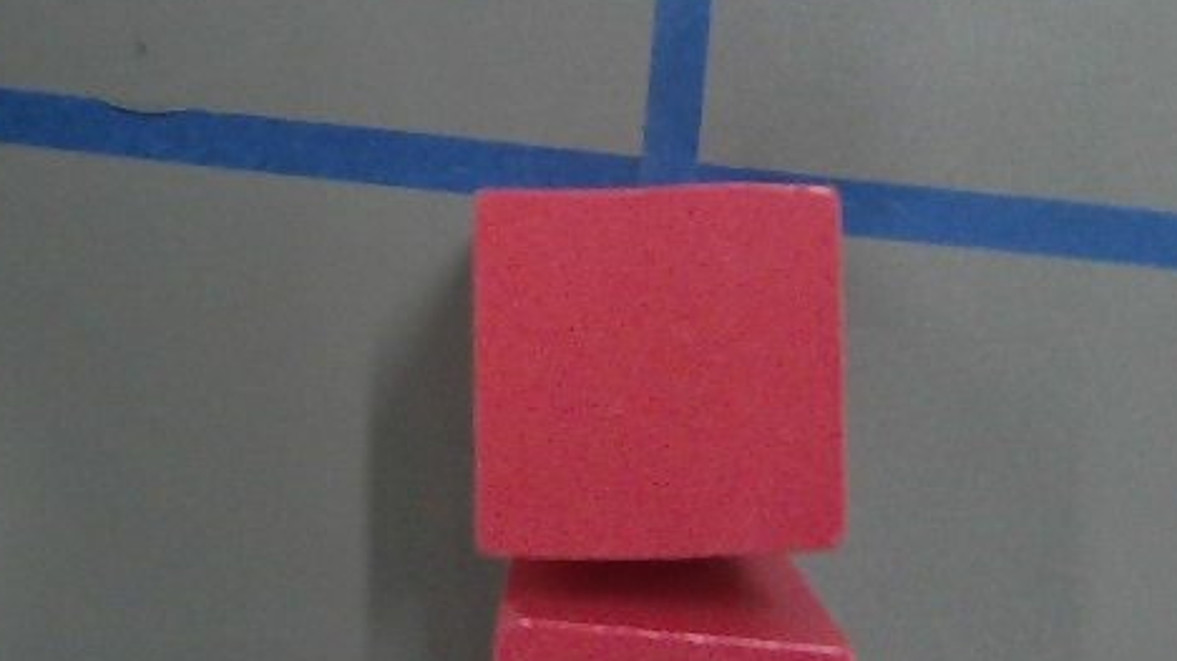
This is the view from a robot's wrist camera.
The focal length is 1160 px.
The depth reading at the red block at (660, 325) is 16.7 cm.
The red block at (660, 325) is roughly 5.3 cm across.
